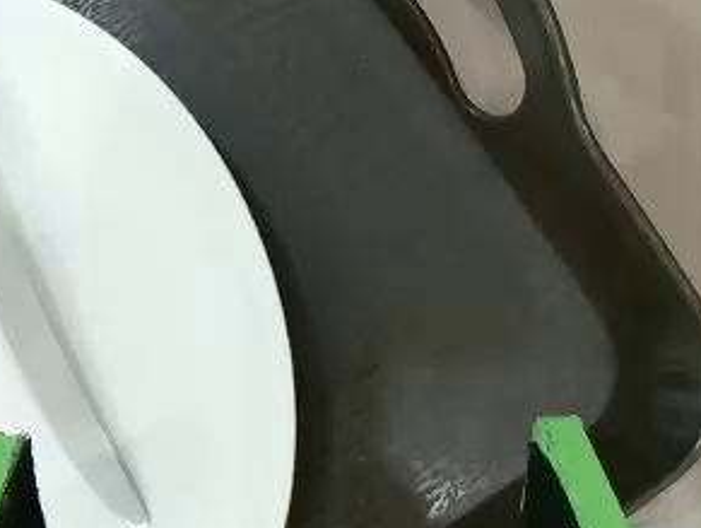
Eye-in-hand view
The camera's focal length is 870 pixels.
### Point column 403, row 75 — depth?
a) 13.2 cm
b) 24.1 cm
b) 24.1 cm

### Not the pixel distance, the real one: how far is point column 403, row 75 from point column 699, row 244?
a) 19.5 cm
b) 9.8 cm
b) 9.8 cm

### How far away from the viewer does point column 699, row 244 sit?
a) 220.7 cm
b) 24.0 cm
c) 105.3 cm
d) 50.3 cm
b) 24.0 cm

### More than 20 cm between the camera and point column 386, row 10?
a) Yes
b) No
a) Yes

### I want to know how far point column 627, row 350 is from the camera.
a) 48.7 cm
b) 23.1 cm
b) 23.1 cm

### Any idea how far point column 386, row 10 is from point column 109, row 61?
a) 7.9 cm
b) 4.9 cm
a) 7.9 cm

